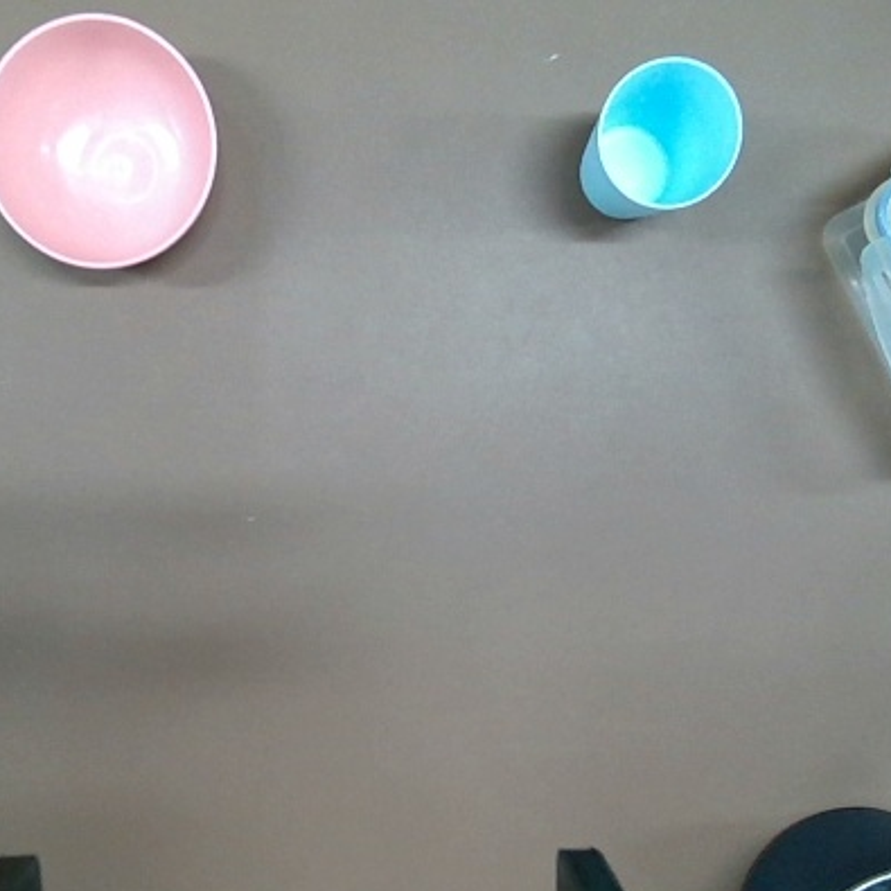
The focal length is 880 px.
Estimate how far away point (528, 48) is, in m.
0.53
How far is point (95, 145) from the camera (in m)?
0.53
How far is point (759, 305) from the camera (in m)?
0.55
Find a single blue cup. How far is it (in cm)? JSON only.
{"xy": [662, 136], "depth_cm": 52.3}
